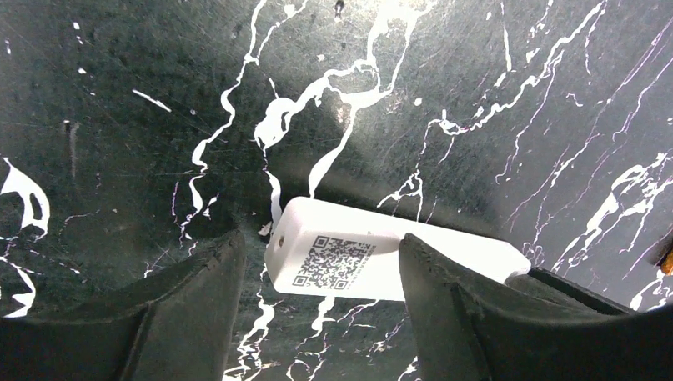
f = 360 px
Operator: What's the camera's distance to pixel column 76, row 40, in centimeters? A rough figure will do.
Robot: The depth is 10 cm.
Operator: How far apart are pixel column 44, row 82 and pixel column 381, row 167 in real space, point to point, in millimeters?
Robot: Close to 121 mm.
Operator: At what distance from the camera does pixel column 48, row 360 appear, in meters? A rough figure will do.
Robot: Roughly 0.05 m.
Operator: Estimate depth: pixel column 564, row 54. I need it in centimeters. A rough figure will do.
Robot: I'd estimate 15 cm.
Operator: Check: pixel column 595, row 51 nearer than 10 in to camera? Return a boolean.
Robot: true
